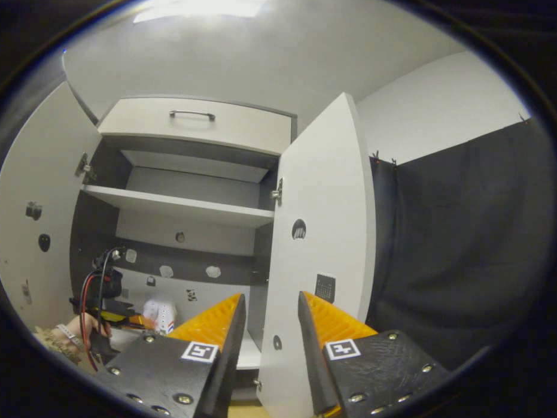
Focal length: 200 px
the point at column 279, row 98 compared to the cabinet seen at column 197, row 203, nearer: the cabinet seen at column 197, row 203
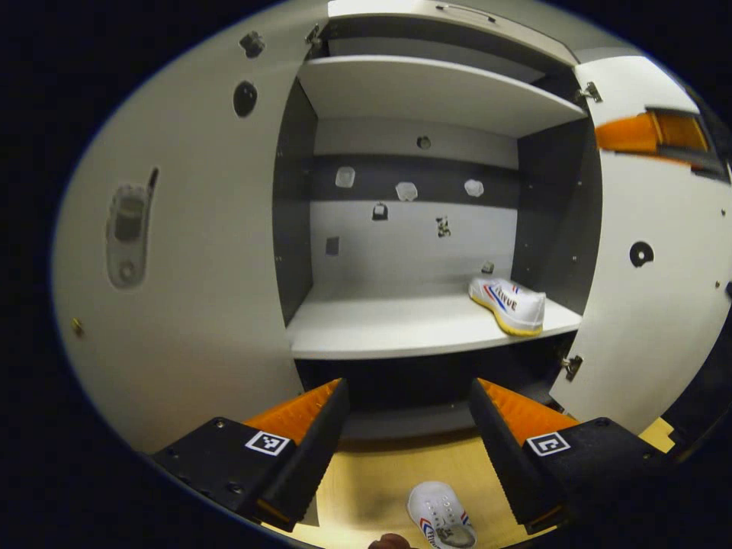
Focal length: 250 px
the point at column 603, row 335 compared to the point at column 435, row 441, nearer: the point at column 603, row 335
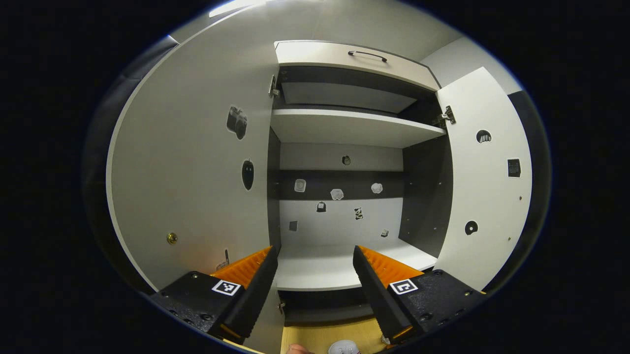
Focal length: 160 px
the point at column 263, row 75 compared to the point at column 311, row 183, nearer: the point at column 263, row 75
